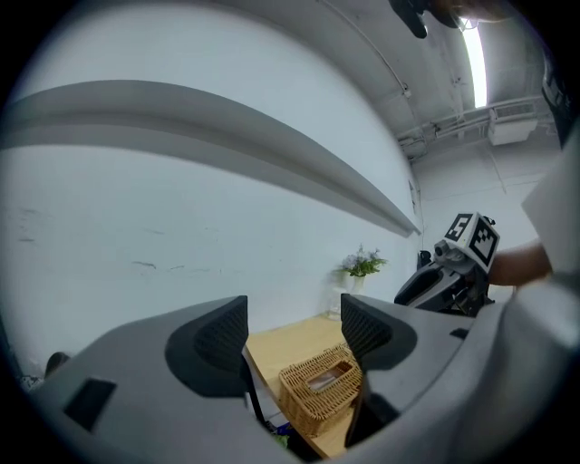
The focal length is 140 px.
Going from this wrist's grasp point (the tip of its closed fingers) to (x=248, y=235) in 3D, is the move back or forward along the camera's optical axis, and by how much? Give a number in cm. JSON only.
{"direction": "forward", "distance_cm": 36.0}

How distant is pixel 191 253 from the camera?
36.0cm

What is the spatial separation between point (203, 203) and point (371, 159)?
99.9 cm

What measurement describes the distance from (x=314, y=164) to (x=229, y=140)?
1.313 ft

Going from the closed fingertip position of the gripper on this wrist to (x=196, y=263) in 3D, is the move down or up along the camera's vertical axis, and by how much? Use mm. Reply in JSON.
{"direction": "down", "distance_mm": 48}

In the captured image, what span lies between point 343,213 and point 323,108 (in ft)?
1.976

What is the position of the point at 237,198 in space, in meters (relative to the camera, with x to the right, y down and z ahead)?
(-0.195, -0.113, 0.462)

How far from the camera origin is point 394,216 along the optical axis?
1.259 metres

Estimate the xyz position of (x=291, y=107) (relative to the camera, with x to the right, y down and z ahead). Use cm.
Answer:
(-0.5, -48.6, 43.1)

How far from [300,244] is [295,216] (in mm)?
125

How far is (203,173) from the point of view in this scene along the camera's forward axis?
399mm

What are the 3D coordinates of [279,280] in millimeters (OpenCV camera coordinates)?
(-50, 196, 515)

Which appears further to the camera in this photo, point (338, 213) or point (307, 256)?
point (338, 213)

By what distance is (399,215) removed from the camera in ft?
3.973

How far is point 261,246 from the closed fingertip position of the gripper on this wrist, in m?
0.401

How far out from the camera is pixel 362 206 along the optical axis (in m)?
0.970

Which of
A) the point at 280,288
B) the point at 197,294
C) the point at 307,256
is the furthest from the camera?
the point at 307,256

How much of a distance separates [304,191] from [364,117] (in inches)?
41.82

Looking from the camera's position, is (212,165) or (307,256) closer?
(212,165)

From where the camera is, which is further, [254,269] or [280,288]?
[280,288]

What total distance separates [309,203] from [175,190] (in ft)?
1.791

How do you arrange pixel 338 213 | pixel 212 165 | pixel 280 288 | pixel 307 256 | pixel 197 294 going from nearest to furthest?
pixel 197 294 → pixel 212 165 → pixel 280 288 → pixel 307 256 → pixel 338 213

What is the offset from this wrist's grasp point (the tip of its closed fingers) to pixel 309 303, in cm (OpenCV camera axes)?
(7.0, 28.2, 47.4)

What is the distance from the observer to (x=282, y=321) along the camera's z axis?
0.497m

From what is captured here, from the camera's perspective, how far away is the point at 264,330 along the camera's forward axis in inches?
17.69

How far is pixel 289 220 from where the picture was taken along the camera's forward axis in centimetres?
57.5

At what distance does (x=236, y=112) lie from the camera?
35.0cm
